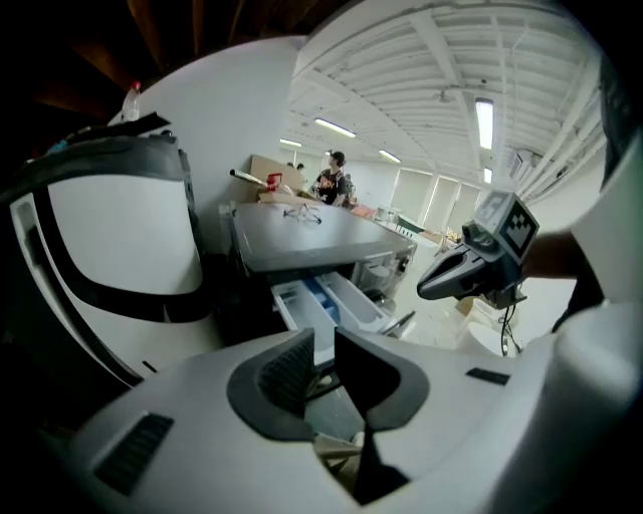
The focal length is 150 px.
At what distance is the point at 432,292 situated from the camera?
0.585 feet

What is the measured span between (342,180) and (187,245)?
2.262m

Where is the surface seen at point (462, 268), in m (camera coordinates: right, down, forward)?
(0.186, 0.017, 0.157)

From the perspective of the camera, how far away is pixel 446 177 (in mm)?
4341

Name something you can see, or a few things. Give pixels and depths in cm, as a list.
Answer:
- drawer (319, 305): 24.7 cm

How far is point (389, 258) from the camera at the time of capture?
39.9cm

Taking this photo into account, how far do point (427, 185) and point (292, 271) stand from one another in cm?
687.1

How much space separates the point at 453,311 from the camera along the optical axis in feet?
6.124

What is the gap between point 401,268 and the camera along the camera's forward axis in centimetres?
49.1

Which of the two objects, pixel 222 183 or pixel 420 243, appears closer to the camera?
pixel 222 183

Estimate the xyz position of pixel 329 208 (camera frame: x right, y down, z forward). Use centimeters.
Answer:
(3.9, -25.5, 79.0)

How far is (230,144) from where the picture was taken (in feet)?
3.546

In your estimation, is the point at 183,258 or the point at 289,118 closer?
the point at 183,258

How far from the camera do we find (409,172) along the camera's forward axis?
5269mm

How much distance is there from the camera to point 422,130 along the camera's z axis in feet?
7.992

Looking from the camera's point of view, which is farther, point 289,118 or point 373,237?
point 289,118

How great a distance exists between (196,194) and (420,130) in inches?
171.13

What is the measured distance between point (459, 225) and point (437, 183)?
1813mm
